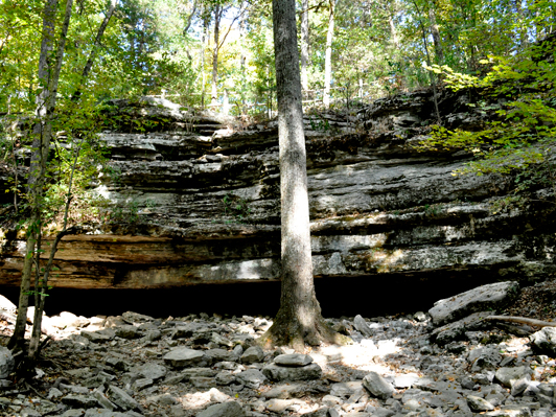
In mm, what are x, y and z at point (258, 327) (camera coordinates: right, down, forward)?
(-426, 2610, 7668)

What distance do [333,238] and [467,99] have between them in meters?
5.68

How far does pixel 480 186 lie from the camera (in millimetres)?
8364

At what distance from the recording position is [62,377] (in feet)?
14.1

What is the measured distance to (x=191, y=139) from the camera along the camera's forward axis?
11030 millimetres

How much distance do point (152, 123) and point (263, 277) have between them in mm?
4483

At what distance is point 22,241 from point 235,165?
18.3ft

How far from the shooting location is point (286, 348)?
228 inches

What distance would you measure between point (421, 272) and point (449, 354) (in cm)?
288

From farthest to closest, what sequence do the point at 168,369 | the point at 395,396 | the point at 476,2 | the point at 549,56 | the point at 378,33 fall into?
the point at 378,33, the point at 476,2, the point at 549,56, the point at 168,369, the point at 395,396

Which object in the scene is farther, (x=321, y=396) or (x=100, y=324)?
(x=100, y=324)

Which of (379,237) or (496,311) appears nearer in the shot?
(496,311)

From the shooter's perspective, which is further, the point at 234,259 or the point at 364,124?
the point at 364,124

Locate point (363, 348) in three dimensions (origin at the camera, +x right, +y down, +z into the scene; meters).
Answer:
(1.44, 2.36, 5.92)

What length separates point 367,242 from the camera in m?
8.25

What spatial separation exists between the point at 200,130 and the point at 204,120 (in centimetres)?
39

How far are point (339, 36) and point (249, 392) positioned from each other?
20.0m

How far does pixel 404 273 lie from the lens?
7879mm

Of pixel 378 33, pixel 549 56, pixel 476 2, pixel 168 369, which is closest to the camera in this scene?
pixel 168 369

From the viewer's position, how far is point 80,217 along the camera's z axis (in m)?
8.26

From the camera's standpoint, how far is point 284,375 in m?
4.65

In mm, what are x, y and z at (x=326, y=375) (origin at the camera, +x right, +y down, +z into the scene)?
(650, 2241, 4700)

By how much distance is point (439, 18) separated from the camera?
1381 centimetres
